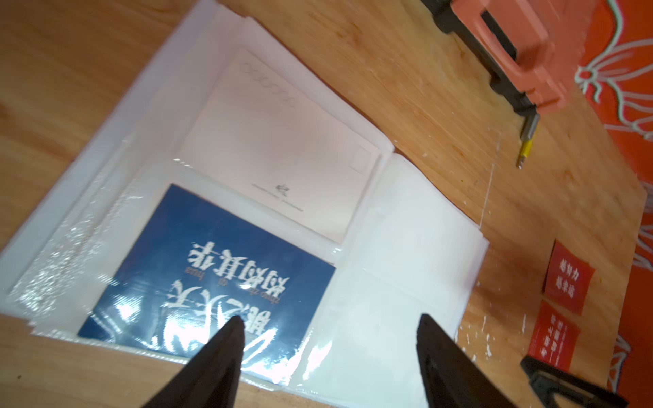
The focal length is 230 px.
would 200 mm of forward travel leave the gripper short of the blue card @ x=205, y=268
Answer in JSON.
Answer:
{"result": false}
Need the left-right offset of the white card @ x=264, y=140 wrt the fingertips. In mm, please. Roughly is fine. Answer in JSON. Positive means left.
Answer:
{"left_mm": 53}
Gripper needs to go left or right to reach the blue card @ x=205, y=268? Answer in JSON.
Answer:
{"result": "left"}
